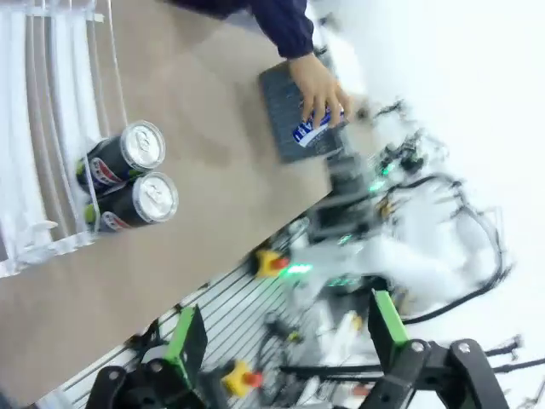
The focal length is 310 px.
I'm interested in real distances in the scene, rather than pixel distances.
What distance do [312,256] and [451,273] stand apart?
0.475 meters

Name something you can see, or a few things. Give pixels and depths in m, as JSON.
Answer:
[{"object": "dispenser", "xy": [51, 128], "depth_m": 0.334}]

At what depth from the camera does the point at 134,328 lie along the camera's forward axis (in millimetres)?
416

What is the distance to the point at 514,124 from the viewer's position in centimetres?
284.8

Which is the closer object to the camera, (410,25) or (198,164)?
(198,164)

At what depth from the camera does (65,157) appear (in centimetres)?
35.2

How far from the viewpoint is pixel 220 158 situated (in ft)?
2.156

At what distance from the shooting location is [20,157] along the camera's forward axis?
0.292 metres

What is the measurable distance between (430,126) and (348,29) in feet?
5.493

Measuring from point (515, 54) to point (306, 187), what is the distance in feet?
12.154

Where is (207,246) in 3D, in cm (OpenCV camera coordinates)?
(-12.7, 7.2, 58.8)

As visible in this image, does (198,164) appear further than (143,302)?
Yes

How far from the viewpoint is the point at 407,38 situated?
3236 millimetres

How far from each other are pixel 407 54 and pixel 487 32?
114.3 centimetres

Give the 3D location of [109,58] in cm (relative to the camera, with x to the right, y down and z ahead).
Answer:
(-27.5, -25.5, 42.8)

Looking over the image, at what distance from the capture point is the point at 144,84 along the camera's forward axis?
19.34 inches

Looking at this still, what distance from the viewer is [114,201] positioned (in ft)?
1.052

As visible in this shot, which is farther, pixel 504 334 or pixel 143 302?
pixel 504 334
